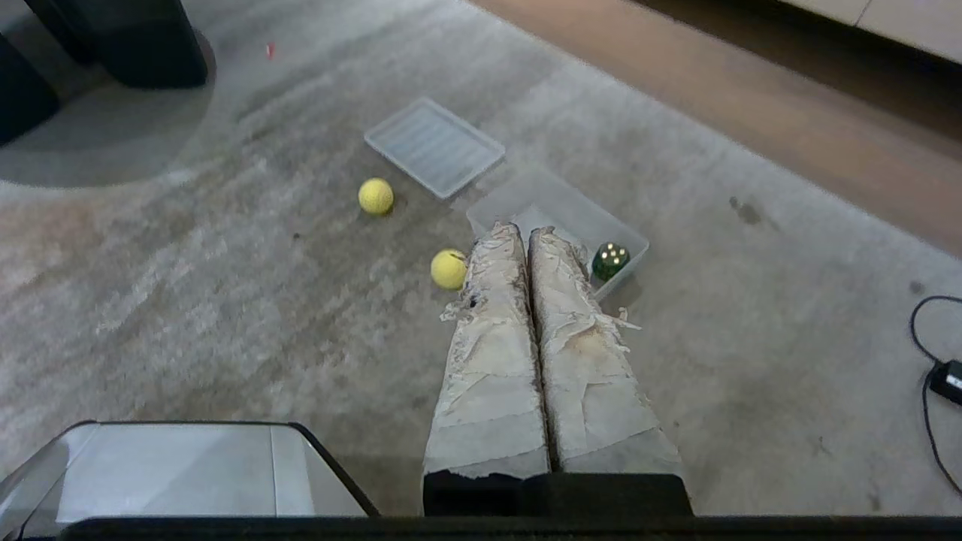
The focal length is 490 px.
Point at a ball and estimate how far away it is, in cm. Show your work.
Location: (449, 267)
Opposite edges: (448, 249), (448, 288)
Span in pixels = 288 - 249 = 39 px
True span ~ 6.6 cm
Depth = focal length * true span / span in pixels = 490 * 6.6 / 39 = 82.9 cm
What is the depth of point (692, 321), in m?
0.80
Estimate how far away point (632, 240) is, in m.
0.83
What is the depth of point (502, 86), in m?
1.15
